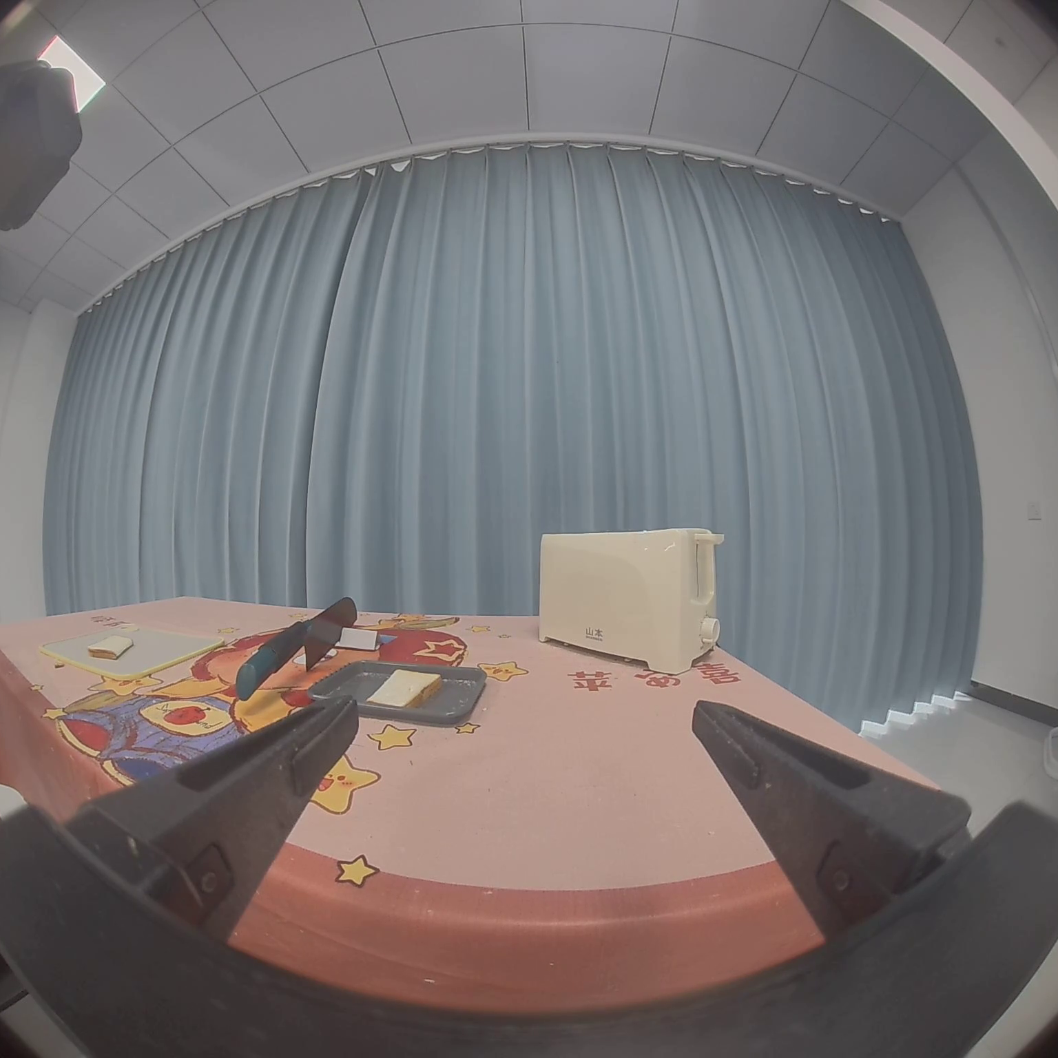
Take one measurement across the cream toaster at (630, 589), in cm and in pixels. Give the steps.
Physical size ≈ 14.8 cm
Edge pixels: (628, 658), (632, 532)
Apparent size = √((632 − 628)² + (658 − 532)²) = 126 px
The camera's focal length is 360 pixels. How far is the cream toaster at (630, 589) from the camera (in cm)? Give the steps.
Distance = focal length × physical size / apparent size = 360 × 14.8 / 126 = 42.3 cm
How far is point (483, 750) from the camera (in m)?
0.23
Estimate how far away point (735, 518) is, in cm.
116.5
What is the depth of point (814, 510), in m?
1.13
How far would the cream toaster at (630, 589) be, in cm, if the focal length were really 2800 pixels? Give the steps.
Distance = focal length × physical size / apparent size = 2800 × 14.8 / 126 = 328.9 cm
